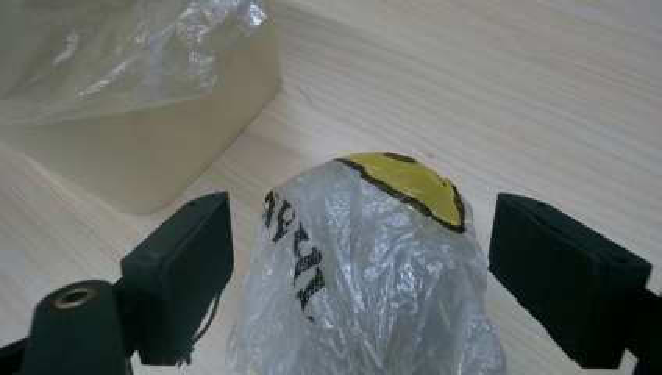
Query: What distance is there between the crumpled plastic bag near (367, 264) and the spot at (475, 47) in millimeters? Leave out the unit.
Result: 213
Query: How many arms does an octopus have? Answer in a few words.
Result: Eight arms
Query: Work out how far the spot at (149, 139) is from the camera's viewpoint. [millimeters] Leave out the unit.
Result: 158
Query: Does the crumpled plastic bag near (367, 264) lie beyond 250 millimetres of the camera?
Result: nope
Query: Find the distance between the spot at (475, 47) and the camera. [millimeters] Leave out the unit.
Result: 252
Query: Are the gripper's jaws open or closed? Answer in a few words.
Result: They are open
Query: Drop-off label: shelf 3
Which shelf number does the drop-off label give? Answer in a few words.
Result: Shelf 3
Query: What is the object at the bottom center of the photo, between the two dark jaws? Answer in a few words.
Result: A crumpled plastic bag
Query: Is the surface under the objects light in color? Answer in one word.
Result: Yes
